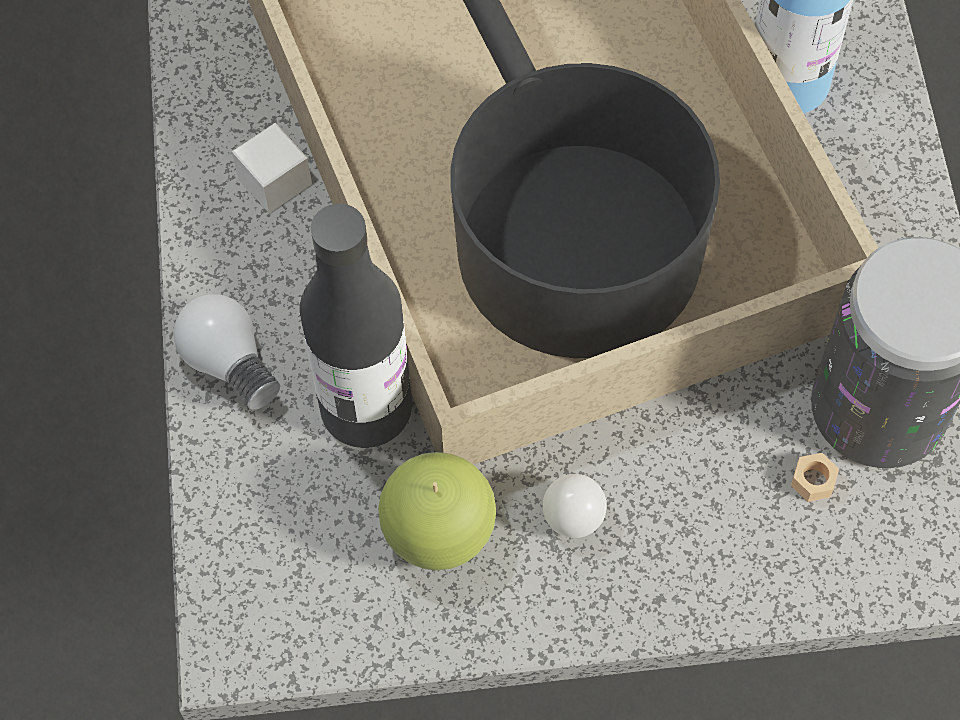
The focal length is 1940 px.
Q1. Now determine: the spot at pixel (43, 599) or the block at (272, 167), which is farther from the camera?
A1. The spot at pixel (43, 599) is more distant.

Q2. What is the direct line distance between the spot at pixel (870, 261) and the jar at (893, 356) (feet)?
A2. About 0.2 feet apart.

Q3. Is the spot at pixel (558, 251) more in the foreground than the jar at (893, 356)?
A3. no

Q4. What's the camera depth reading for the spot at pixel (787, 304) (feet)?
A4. The spot at pixel (787, 304) sits about 4.0 feet away.

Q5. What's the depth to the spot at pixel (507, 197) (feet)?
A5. It's roughly 4.3 feet from the lens.

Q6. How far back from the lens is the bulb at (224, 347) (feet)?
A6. Maybe 4.0 feet.

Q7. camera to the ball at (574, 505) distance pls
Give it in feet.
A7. Somewhere near 3.9 feet.

